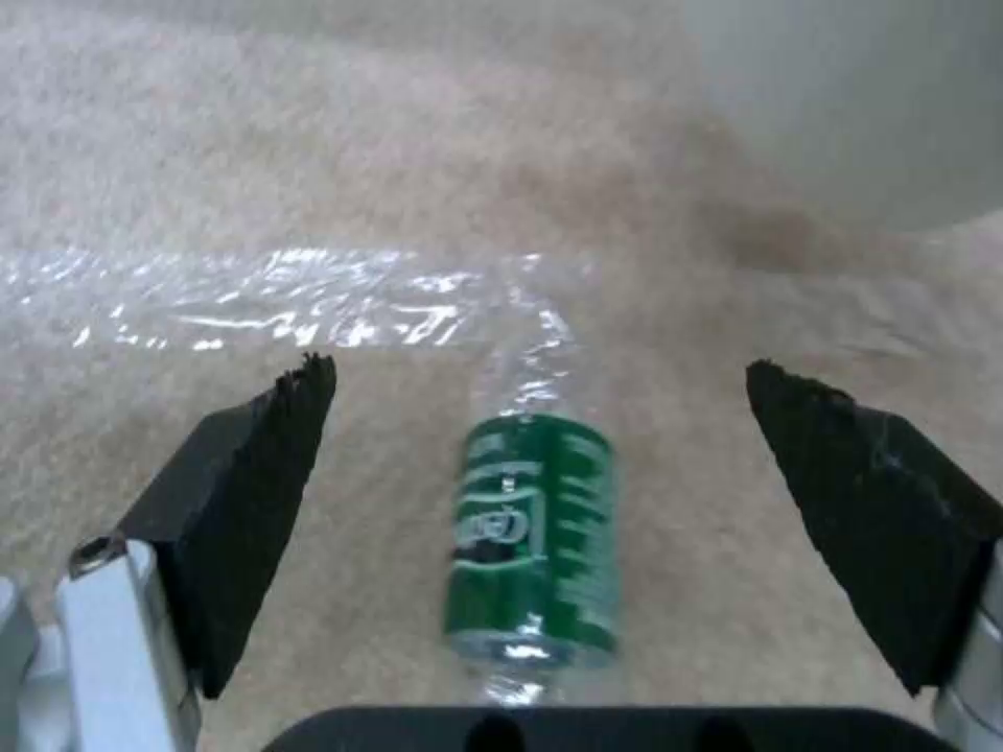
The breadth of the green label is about 5.4 cm.
